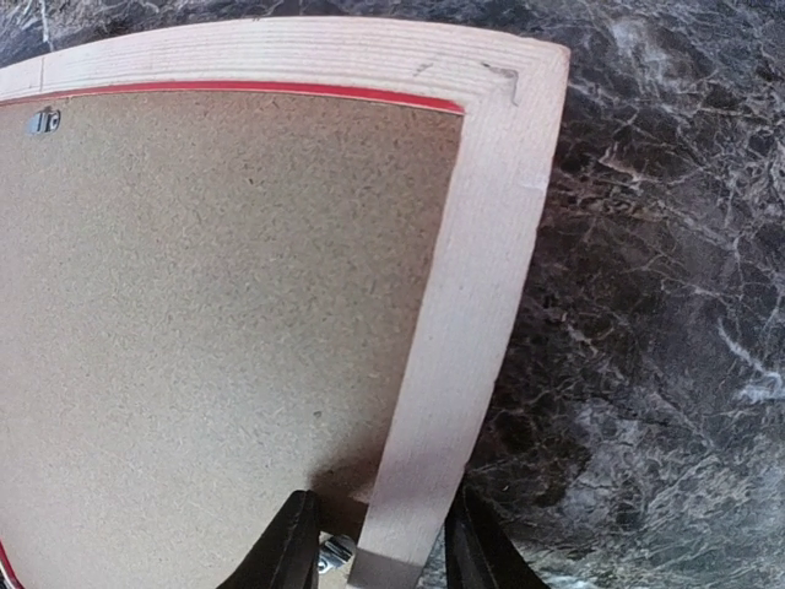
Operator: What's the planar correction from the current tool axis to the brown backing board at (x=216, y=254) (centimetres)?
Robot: 4.0 centimetres to the left and 5.5 centimetres up
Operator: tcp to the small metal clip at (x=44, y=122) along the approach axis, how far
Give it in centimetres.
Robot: 6.3 centimetres
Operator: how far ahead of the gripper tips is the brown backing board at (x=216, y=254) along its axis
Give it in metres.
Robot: 0.027 metres
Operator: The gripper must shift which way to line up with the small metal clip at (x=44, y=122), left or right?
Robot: left
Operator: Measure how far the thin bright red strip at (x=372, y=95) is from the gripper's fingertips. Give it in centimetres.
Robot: 9.2 centimetres
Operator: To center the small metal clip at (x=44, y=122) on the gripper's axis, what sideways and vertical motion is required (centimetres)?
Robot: 12.3 centimetres to the left and 9.7 centimetres up
